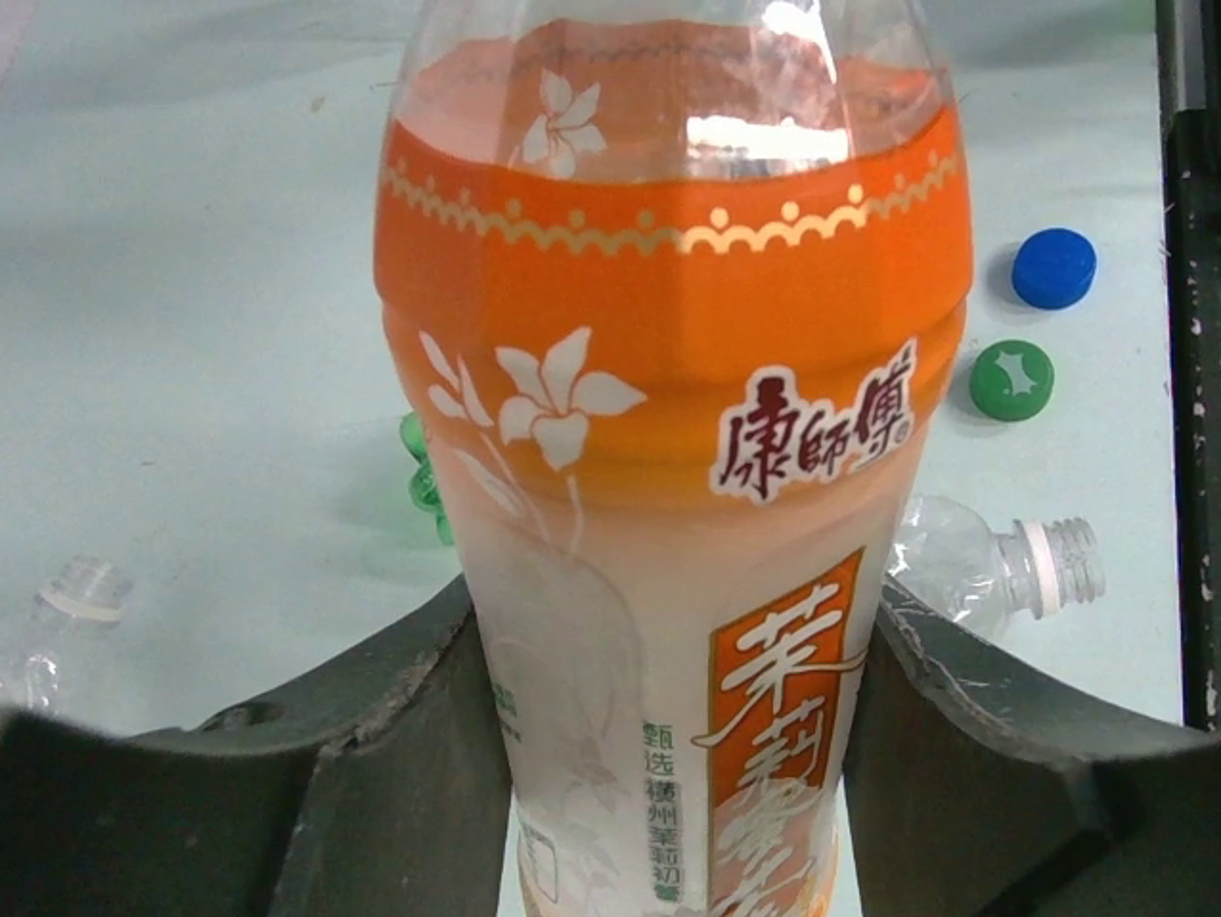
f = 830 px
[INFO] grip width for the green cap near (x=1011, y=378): 2.9 cm
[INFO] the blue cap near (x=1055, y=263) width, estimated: 3.0 cm
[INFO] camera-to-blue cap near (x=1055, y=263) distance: 31.8 cm
